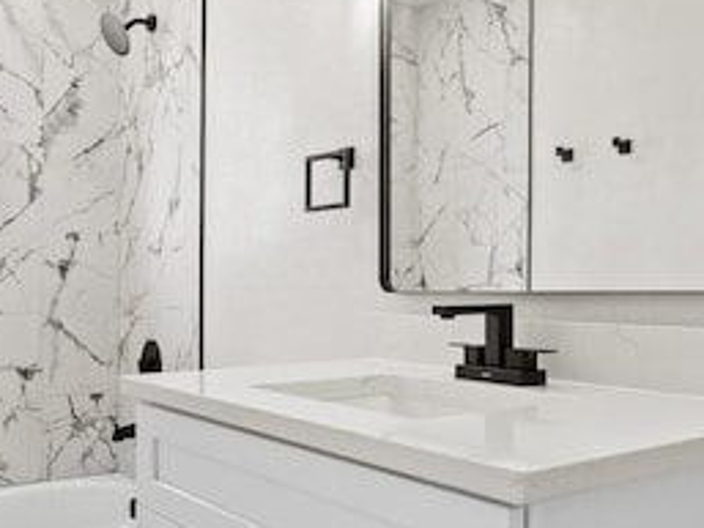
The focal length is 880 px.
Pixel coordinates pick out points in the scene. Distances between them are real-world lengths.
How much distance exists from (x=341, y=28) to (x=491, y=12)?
534 mm

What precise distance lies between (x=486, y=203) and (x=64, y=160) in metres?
2.13

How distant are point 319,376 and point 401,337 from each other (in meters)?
0.28

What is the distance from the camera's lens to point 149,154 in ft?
10.7

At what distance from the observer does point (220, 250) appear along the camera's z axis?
2.72 m

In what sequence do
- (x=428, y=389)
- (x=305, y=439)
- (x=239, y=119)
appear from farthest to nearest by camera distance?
(x=239, y=119) → (x=428, y=389) → (x=305, y=439)

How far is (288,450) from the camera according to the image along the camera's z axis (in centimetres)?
123

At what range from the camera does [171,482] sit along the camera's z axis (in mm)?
1557

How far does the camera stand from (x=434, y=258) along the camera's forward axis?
6.15 feet

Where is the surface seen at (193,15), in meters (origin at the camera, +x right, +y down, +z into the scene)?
(-0.51, -0.81, 2.90)

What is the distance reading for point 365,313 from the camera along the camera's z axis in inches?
81.5

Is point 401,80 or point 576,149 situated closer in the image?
point 576,149

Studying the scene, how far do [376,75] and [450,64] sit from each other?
257 millimetres

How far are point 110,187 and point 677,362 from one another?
2.62 meters

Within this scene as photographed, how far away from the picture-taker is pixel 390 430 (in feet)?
3.51

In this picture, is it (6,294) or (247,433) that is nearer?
(247,433)

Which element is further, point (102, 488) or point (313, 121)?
point (102, 488)

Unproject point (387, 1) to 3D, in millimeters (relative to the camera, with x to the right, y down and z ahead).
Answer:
(82, -586, 1992)

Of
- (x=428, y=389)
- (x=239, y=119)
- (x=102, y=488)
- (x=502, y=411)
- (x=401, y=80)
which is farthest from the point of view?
(x=102, y=488)

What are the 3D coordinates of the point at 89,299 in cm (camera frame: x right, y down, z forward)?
(-101, 14, 341)

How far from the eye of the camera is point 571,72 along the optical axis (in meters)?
1.58

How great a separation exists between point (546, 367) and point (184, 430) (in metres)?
0.65

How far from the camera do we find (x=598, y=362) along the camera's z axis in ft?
4.85
